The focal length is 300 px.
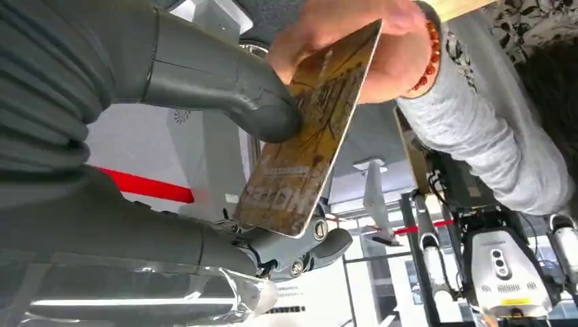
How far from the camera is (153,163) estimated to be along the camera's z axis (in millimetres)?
2707

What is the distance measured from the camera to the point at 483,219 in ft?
5.177

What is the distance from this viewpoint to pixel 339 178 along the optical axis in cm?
419.0

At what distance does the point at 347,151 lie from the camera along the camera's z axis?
3.212 metres

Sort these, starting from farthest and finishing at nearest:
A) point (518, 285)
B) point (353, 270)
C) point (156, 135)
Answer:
1. point (353, 270)
2. point (156, 135)
3. point (518, 285)

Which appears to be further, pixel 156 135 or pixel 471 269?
pixel 156 135

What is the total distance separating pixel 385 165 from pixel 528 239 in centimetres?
246.3

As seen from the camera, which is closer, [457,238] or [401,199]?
[457,238]

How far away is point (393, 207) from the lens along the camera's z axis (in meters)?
5.883

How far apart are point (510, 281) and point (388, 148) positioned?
6.753ft

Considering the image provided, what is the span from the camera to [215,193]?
0.959 m

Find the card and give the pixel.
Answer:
(310, 136)

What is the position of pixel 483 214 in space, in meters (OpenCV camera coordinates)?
(1.057, 0.269, 1.594)

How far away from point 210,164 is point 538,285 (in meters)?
1.561

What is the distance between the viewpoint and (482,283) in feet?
4.736

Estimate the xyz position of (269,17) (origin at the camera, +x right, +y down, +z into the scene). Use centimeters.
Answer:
(-9.3, -69.1, 136.7)

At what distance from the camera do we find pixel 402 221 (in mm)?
5782

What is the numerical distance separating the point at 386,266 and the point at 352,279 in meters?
0.711
